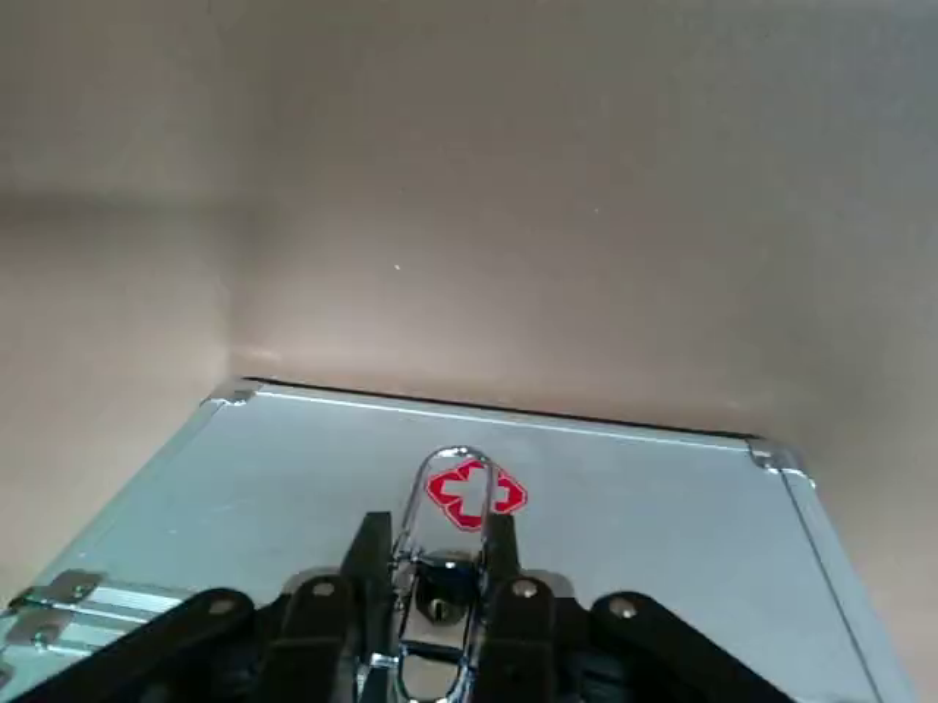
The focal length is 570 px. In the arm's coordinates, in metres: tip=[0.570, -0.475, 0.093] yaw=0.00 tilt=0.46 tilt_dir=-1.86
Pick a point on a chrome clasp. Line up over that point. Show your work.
Chrome clasp: at (438, 576)
Going straight down, the gripper lands at: (441, 543)
Offset right in the picture: about 0.002 m
Offset up in the picture: about 0.002 m
Picture right, in the arm's axes = (cos(yaw), sin(yaw)) = (cos(0.00), sin(0.00)) = (1.000, 0.000)
Picture up, in the arm's axes = (-sin(yaw), cos(yaw)) = (0.000, 1.000)
Move = offset right * picture right + offset up * picture up = 0.002 * (1.000, 0.000) + 0.002 * (0.000, 1.000) = (0.002, 0.002) m
Goal = tip + move = (0.570, -0.475) + (0.002, 0.002) = (0.572, -0.473) m
Length of the move = sqrt(0.002^2 + 0.002^2) = 0.003 m
Lined up to begin with (within 0.02 m)? 0.003 < 0.02, so yes
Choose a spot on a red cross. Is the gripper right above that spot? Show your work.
Red cross: at (478, 497)
Going straight down, the gripper lands at: (441, 543)
Offset right in the picture: about 0.006 m
Offset up in the picture: about -0.016 m, after correcting for the viewing angle (in raw pixels, the point is above the landing spot)
Picture right, in the arm's axes = (cos(yaw), sin(yaw)) = (cos(0.00), sin(0.00)) = (1.000, 0.000)
Picture up, in the arm's axes = (-sin(yaw), cos(yaw)) = (0.000, 1.000)
Move = offset right * picture right + offset up * picture up = 0.006 * (1.000, 0.000) + (-0.016) * (0.000, 1.000) = (0.006, -0.016) m
Goal = tip + move = (0.570, -0.475) + (0.006, -0.016) = (0.576, -0.491) m
Length of the move = sqrt(0.006^2 + (-0.016)^2) = 0.017 m
Lined up (within 0.02 m)? 0.017 < 0.02, so yes
